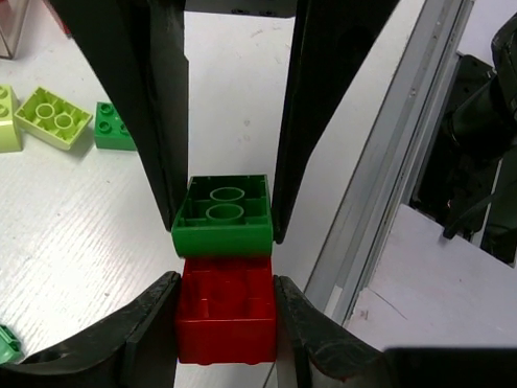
the green brick at (47, 116) - width = 5.0 cm.
the dark green lego at (1, 346) or the green brick at (47, 116) in front = The dark green lego.
the dark green lego at (1, 346) ↔ the green brick at (47, 116) distance = 17.6 cm.
the red square plastic brick at (226, 313) z distance from camera = 13.0 cm.
